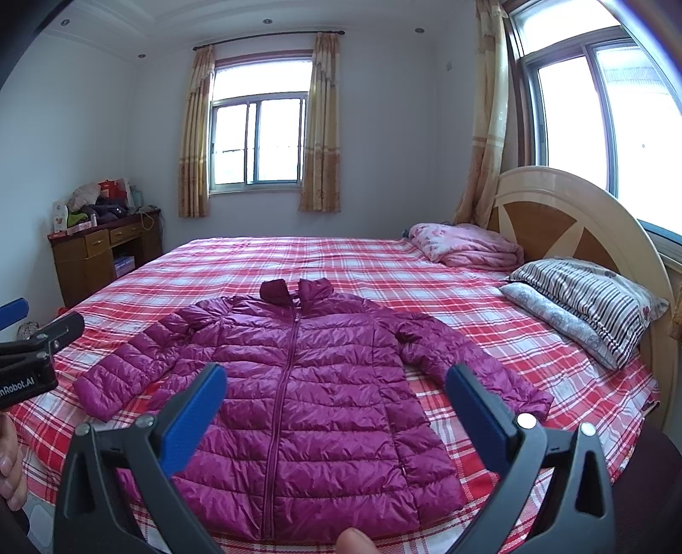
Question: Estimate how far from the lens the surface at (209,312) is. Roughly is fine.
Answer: ~57cm

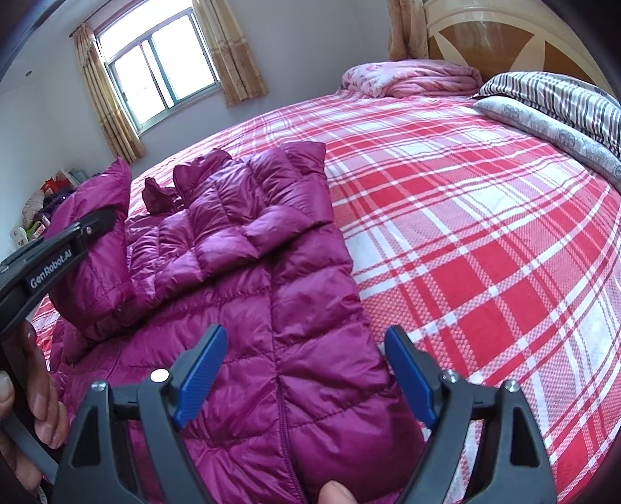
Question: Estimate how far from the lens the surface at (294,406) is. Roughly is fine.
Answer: ~10cm

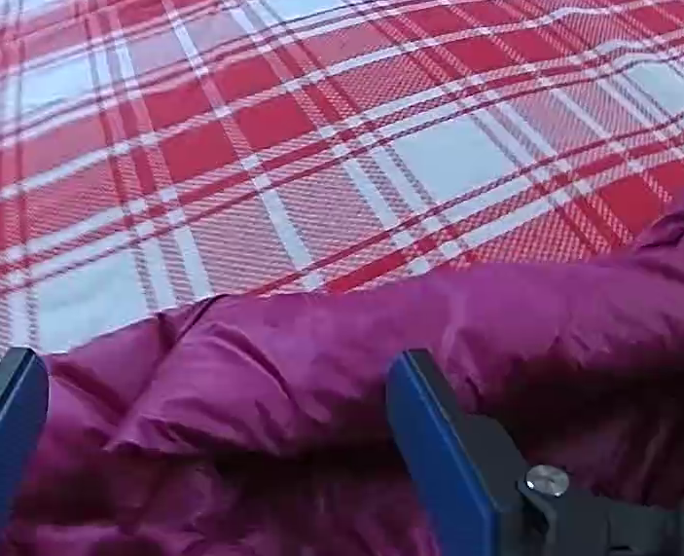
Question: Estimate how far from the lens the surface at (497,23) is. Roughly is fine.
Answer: ~34cm

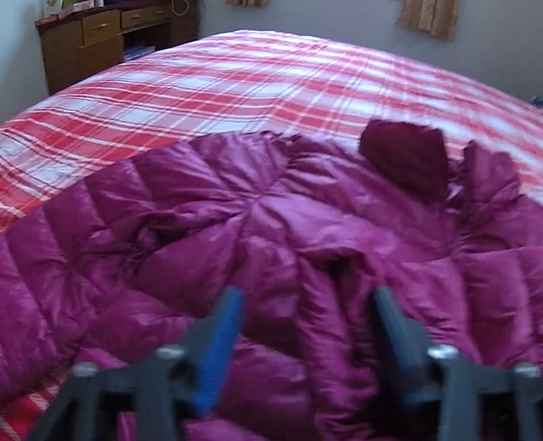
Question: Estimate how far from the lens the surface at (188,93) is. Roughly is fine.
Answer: ~53cm

